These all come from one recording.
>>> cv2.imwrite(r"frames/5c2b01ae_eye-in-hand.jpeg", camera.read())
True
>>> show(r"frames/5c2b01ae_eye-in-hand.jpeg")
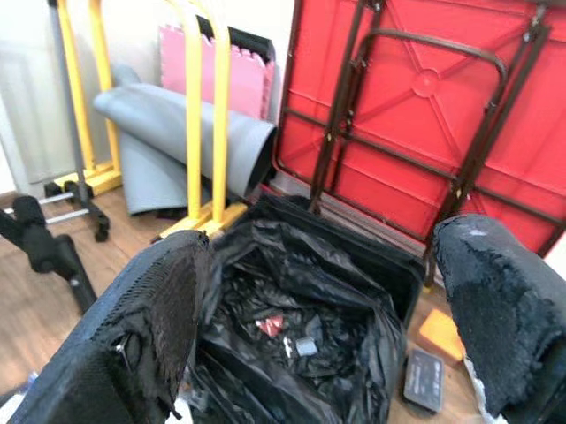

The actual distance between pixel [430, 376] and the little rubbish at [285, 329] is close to 381 mm.
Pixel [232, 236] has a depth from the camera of 869 mm.
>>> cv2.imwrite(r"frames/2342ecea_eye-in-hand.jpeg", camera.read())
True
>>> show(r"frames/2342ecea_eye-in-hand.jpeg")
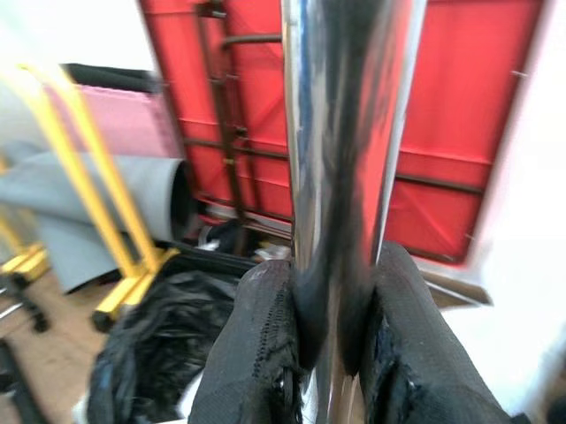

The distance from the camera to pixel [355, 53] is 62 mm.
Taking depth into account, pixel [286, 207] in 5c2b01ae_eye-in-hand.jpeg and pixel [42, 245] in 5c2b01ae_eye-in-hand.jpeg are 569 mm apart.
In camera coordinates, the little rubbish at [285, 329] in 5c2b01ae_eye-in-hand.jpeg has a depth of 868 mm.
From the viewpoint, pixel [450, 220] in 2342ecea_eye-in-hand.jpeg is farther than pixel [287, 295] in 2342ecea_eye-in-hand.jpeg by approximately 740 mm.
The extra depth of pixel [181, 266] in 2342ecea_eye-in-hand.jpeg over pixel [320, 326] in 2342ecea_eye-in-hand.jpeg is 806 mm.
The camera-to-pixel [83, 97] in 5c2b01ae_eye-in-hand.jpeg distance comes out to 1259 mm.
